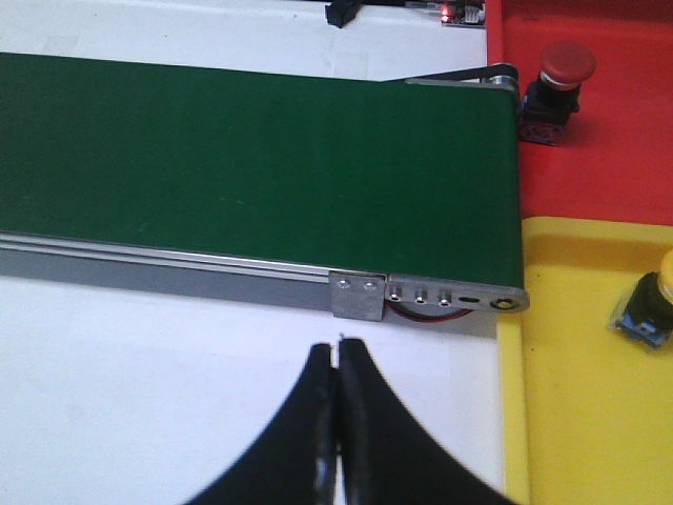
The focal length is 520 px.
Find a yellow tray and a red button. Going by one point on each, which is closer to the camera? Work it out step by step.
Yellow tray: at (587, 397), depth ≈ 32.6 cm
Red button: at (569, 62), depth ≈ 36.4 cm
Compare the depths: 32.6 < 36.4
Closer to the camera: yellow tray
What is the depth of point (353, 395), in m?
0.09
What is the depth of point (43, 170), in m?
0.34
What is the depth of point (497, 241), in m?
0.30
